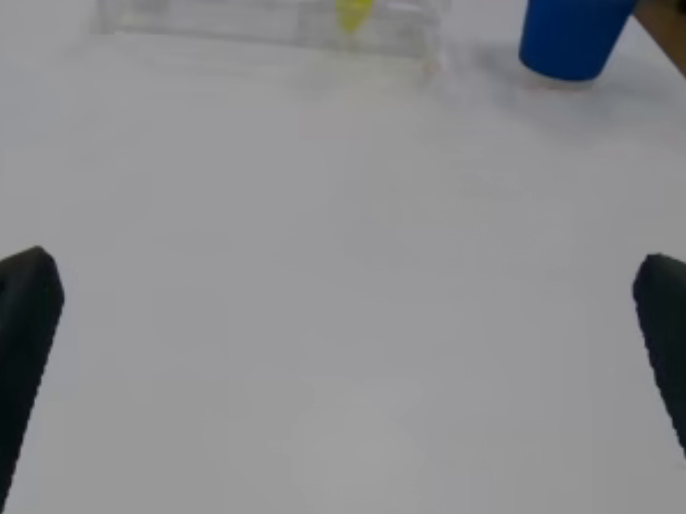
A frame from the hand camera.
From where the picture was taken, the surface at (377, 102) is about 19.1 in away.
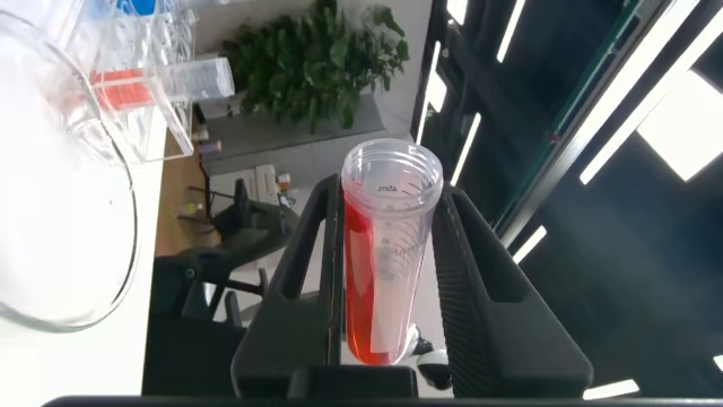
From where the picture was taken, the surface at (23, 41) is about 9.7 in away.
